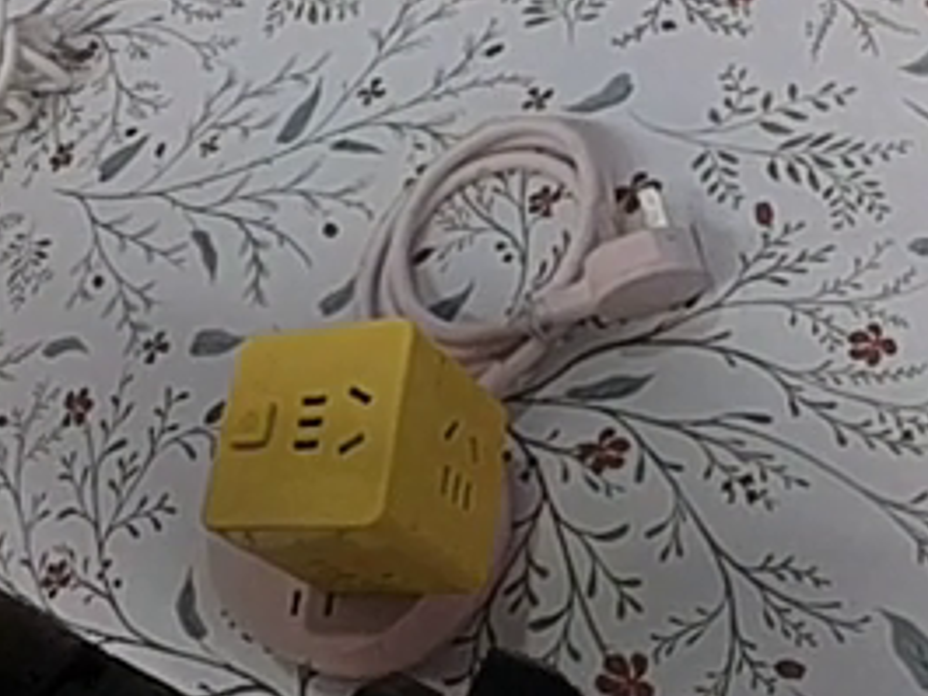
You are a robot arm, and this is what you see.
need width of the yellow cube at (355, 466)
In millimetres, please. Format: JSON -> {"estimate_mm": 82}
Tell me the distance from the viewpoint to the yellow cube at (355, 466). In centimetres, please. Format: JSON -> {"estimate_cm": 29.6}
